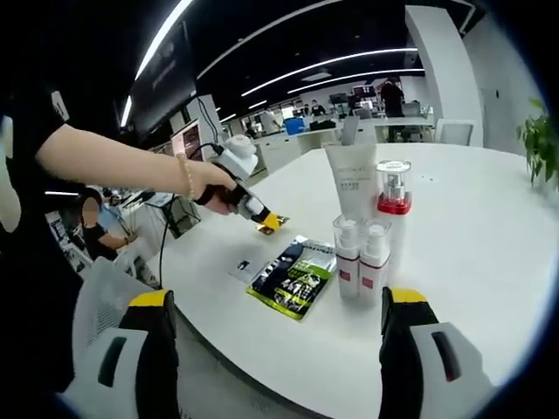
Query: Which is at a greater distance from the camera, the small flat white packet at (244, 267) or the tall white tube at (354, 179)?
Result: small flat white packet
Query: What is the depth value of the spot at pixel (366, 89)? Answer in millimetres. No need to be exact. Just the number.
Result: 3796
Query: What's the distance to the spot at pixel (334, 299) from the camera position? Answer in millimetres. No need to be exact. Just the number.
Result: 228
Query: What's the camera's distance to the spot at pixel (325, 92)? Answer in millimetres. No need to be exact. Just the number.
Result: 4715
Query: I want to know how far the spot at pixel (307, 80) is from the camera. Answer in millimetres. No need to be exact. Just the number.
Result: 4686
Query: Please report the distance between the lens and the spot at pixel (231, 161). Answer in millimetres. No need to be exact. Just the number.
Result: 316
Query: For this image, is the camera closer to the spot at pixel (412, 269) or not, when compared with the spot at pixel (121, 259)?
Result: yes
